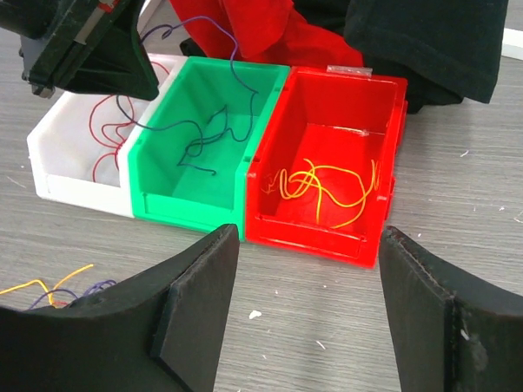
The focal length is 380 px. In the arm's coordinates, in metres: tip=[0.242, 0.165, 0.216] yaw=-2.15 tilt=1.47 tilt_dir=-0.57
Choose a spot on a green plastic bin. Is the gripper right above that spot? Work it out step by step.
Green plastic bin: pixel (194, 210)
Spot straight below the gripper: (339, 343)
Offset right in the picture ≈ -0.129 m
Offset up in the picture ≈ 0.113 m
Picture right, in the arm's axes = (cos(yaw), sin(yaw)) = (cos(-2.15), sin(-2.15)) = (-0.547, -0.837)
Picture up, in the arm's axes = (-sin(yaw), cos(yaw)) = (0.837, -0.547)
Move = offset right × picture right + offset up × picture up = -0.129 × (-0.547, -0.837) + 0.113 × (0.837, -0.547) = (0.165, 0.046) m
Goal = tip + move = (0.242, 0.165) + (0.165, 0.046) = (0.407, 0.211) m
Distance to move = √(0.165² + 0.046²) = 0.171 m
Lined up (within 0.02 m)? 0.171 ≥ 0.02, so no
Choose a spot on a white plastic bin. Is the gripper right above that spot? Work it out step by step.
White plastic bin: pixel (65, 151)
Spot straight below the gripper: (339, 343)
Offset right in the picture ≈ -0.289 m
Offset up in the picture ≈ 0.196 m
Picture right, in the arm's axes = (cos(yaw), sin(yaw)) = (cos(-2.15), sin(-2.15)) = (-0.547, -0.837)
Picture up, in the arm's axes = (-sin(yaw), cos(yaw)) = (0.837, -0.547)
Move = offset right × picture right + offset up × picture up = -0.289 × (-0.547, -0.837) + 0.196 × (0.837, -0.547) = (0.322, 0.135) m
Goal = tip + move = (0.242, 0.165) + (0.322, 0.135) = (0.564, 0.300) m
Distance to move = √(0.322² + 0.135²) = 0.349 m
Lined up (within 0.02 m)? 0.349 ≥ 0.02, so no
